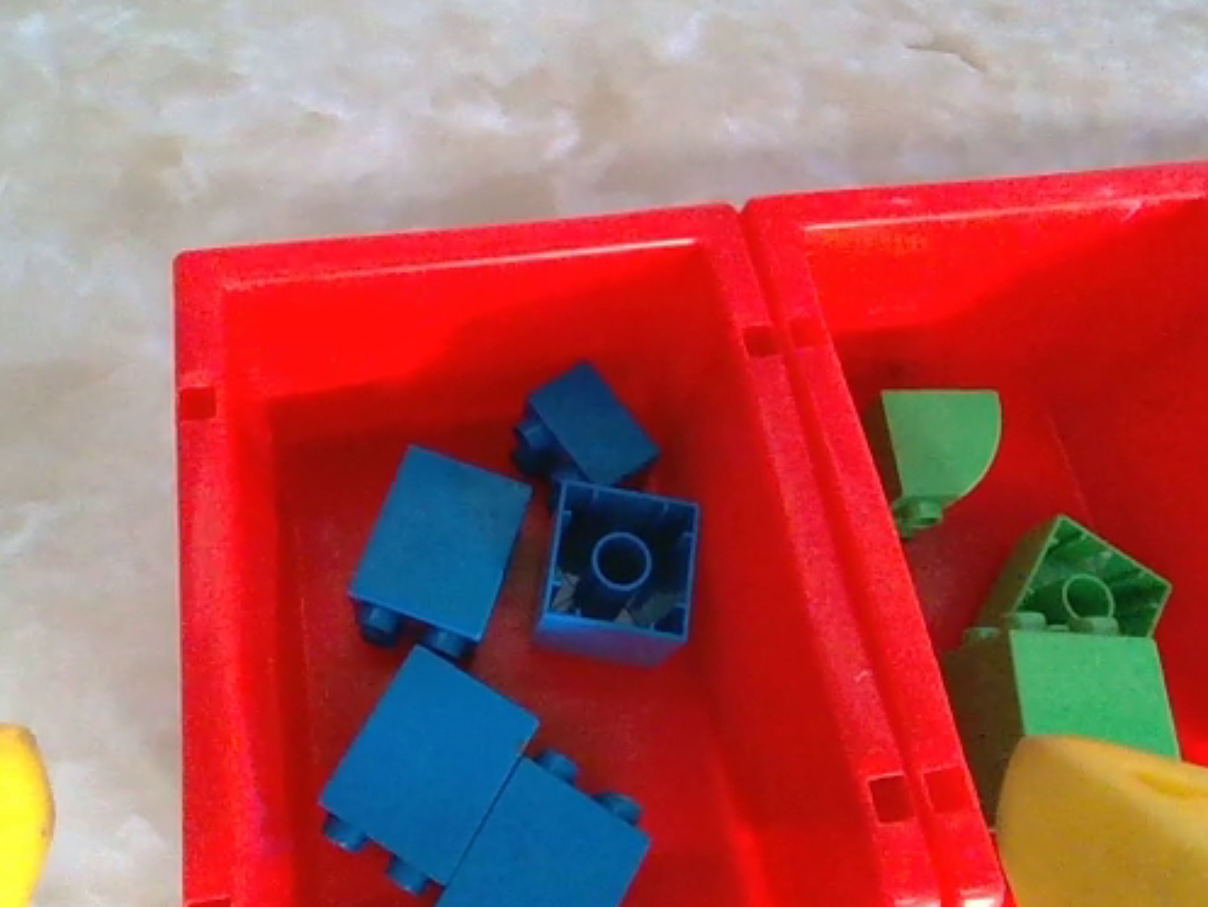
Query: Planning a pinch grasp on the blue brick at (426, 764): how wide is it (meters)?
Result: 0.031 m
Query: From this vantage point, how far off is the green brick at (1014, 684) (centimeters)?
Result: 19.2 cm
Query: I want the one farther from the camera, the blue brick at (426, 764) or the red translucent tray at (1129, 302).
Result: the red translucent tray
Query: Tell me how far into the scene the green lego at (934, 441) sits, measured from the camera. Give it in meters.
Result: 0.238 m
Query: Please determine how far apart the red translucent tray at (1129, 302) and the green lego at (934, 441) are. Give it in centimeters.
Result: 6.3 cm
